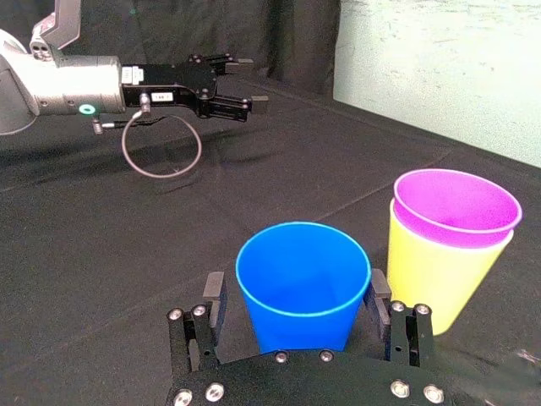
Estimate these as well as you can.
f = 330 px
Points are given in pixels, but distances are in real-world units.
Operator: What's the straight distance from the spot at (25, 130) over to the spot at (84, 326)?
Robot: ~47.7 centimeters
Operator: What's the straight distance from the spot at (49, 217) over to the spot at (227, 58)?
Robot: ~26.5 centimeters
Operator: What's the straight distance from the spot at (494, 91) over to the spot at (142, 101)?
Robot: ~66.0 centimeters
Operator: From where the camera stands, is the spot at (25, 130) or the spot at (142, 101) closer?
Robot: the spot at (142, 101)
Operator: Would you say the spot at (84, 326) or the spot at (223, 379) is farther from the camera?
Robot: the spot at (84, 326)
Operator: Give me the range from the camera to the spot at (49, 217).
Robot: ~33.9 centimeters
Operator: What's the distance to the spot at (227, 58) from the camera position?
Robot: ~39.9 centimeters
